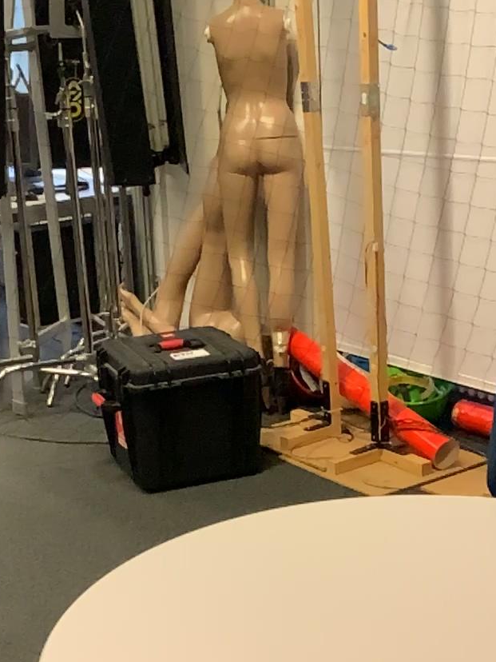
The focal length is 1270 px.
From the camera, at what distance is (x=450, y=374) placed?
4.49 m

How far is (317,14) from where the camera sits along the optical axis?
407 centimetres

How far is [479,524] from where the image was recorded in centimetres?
196

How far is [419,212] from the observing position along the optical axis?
4.39m

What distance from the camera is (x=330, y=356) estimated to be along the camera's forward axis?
4.61 meters

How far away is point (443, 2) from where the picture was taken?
419 cm
